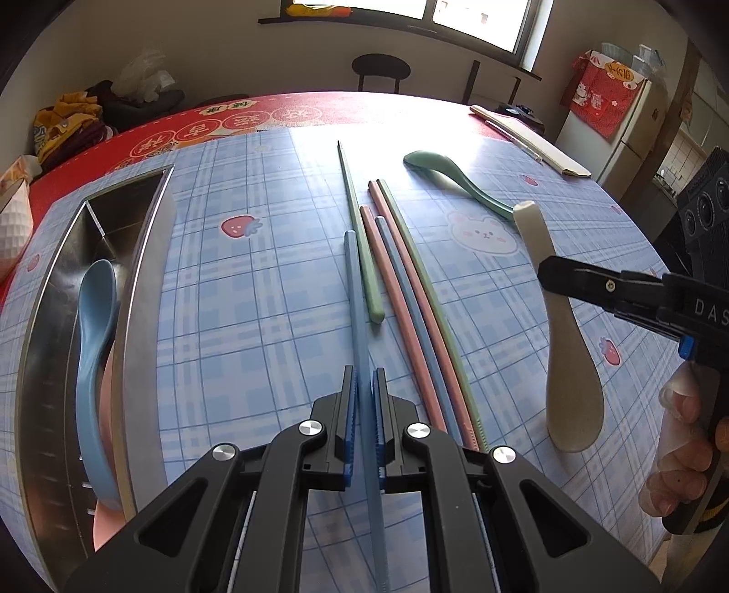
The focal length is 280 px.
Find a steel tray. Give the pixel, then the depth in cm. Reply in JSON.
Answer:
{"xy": [137, 283], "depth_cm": 10.0}

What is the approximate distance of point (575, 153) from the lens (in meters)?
1.20

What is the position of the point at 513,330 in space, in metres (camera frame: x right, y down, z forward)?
(0.096, 0.017, 0.159)

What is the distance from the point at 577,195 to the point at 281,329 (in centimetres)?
46.1

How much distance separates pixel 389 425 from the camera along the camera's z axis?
8.4cm

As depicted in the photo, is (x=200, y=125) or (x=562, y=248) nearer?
(x=562, y=248)

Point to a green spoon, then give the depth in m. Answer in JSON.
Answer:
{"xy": [439, 163], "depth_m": 0.241}

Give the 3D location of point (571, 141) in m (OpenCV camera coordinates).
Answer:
(1.336, -1.038, 1.193)

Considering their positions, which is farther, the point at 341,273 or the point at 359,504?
the point at 341,273

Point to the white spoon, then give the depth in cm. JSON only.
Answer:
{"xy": [570, 365], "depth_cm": 11.1}

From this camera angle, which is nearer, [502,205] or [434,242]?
[434,242]

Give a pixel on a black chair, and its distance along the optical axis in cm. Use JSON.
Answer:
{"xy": [381, 69], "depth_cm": 85.8}

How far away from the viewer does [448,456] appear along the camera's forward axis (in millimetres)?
67

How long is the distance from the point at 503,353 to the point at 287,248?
14.8 cm

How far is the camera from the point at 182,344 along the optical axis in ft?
0.41

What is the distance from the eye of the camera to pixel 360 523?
0.303 ft

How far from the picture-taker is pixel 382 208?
0.20 metres

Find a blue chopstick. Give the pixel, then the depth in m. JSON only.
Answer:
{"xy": [353, 292], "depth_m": 0.157}

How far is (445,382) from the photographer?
13.2 cm

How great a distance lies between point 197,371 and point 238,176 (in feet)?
0.59

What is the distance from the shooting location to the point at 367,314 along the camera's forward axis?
15.3 cm

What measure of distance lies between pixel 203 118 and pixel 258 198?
0.29 meters

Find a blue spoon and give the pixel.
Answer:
[94, 329]
